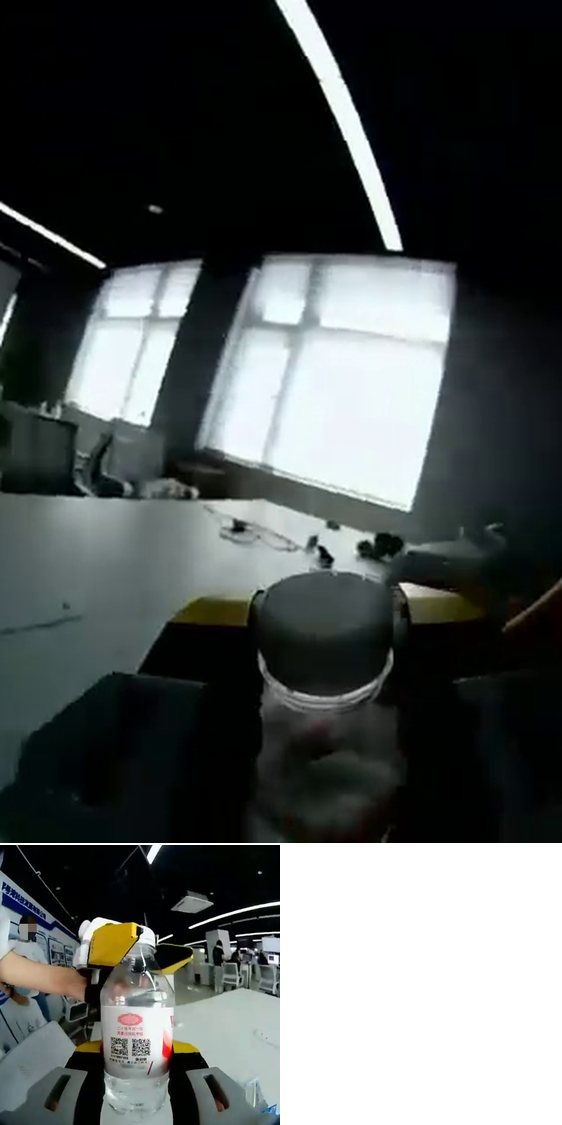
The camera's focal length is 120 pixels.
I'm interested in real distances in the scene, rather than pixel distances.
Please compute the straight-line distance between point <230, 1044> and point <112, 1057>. about 0.411 meters
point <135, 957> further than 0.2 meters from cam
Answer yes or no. no
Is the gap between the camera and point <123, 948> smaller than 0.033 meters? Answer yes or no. no
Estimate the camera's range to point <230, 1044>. about 0.288 meters
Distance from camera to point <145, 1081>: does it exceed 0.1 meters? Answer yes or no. no
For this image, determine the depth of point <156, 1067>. about 0.070 meters
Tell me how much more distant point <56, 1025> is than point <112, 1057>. about 0.235 meters
